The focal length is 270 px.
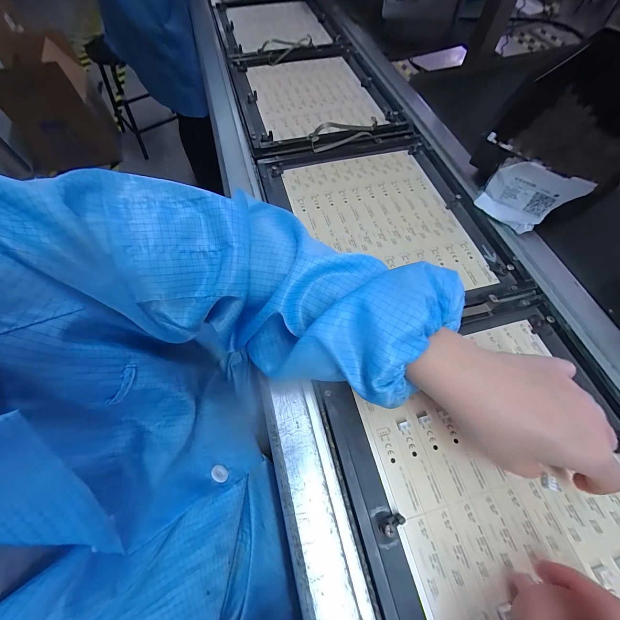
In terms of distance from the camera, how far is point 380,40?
641mm

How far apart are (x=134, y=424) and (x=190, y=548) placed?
0.13 meters

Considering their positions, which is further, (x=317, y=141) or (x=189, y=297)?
(x=317, y=141)

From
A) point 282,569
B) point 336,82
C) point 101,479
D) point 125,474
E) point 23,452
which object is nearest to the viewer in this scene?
point 23,452

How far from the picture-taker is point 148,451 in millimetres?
251

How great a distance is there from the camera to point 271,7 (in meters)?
0.77

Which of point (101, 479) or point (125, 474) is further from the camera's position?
point (125, 474)

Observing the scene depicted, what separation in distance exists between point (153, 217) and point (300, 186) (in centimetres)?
24.7

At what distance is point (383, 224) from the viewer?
0.36m

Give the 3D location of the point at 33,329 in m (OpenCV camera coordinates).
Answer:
(-0.156, 0.011, 0.153)

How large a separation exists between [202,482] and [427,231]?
1.310 feet

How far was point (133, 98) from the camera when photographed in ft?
5.49

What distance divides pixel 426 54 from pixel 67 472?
0.91m

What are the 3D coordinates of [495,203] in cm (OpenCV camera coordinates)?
(23.9, -13.7, 35.1)

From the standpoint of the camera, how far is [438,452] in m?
0.24

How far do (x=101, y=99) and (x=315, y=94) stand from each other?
169.1 centimetres

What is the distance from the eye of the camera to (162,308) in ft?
0.75

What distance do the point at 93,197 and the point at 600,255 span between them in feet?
1.70

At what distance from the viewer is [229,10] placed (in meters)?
0.77

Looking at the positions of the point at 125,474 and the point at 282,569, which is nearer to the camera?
the point at 125,474

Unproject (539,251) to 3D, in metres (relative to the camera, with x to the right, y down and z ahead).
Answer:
(0.274, -0.071, 0.325)

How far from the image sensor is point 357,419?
256mm

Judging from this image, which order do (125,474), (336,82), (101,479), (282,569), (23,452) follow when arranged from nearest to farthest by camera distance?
(23,452)
(101,479)
(125,474)
(282,569)
(336,82)
